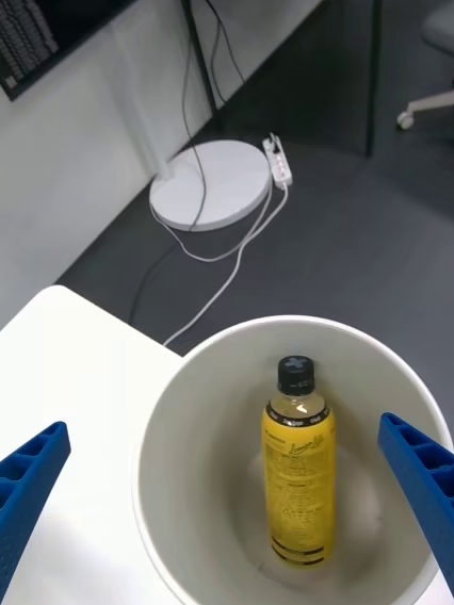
Verify: the point at (x=203, y=147) has smaller depth from the camera than the point at (x=53, y=326). Return JSON.
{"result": false}

The gray bin @ (x=198, y=497) to the point at (x=146, y=4), how far? [inches] Return JSON.
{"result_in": 73.9}

From where this photo was taken, how far away is the point at (x=124, y=592)? [inches] Return JSON.
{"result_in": 17.4}

